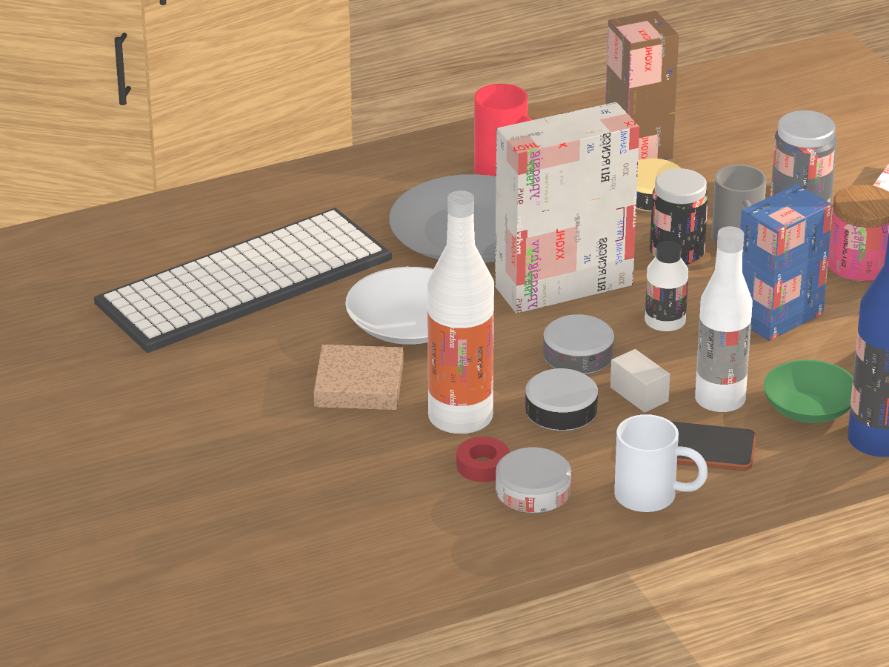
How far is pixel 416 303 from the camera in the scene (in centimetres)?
359.6

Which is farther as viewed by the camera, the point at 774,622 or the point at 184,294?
the point at 774,622

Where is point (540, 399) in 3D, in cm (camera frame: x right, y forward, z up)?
(11.2, 337.9, -7.6)

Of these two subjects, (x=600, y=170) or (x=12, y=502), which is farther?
(x=600, y=170)

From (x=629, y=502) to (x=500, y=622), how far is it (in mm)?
1061

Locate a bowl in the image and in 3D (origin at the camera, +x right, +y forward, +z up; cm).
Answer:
[809,390], at (43.3, 344.3, -6.8)

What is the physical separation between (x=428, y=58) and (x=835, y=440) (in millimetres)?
2440

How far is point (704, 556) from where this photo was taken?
4412 mm

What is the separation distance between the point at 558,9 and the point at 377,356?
8.138 feet

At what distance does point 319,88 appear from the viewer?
4.97 m

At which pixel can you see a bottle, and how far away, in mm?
(724, 329), 3348 mm

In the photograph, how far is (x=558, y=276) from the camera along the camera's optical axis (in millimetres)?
3578

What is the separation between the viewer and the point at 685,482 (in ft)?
10.84

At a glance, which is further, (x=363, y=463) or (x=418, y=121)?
(x=418, y=121)

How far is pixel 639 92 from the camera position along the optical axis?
12.474ft

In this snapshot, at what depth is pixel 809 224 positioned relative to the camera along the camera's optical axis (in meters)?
3.48

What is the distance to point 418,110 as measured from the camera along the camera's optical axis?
5505mm

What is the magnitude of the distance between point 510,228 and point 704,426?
14.14 inches

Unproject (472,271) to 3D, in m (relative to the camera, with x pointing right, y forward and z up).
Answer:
(0.031, 3.272, 0.070)
